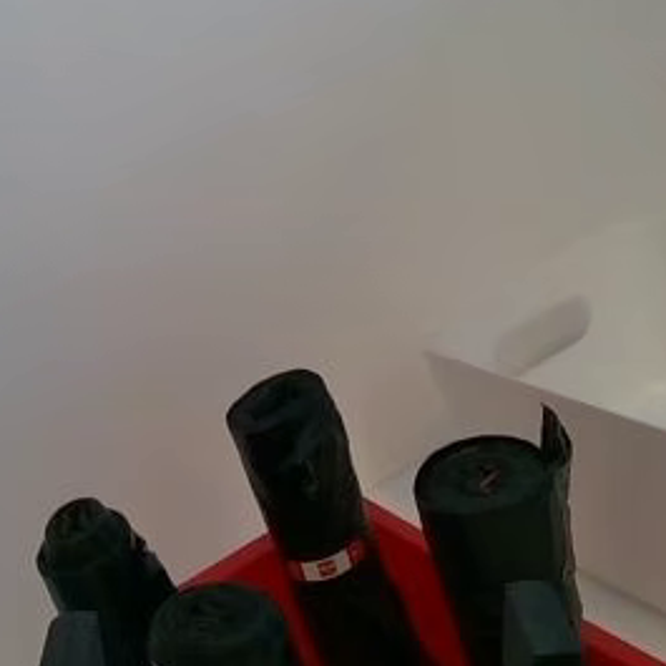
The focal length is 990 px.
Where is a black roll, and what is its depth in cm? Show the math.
Location: (290, 433)
Edges: (285, 558), (369, 525)
Size in pixels = √((369 − 285)² + (558 − 525)²) = 90 px
Actual size ≈ 3.8 cm
Distance from the camera = focal length × actual size / size in pixels = 990 × 3.8 / 90 = 41.8 cm
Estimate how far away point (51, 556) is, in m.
0.356
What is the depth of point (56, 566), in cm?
35.5
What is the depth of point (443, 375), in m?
0.527
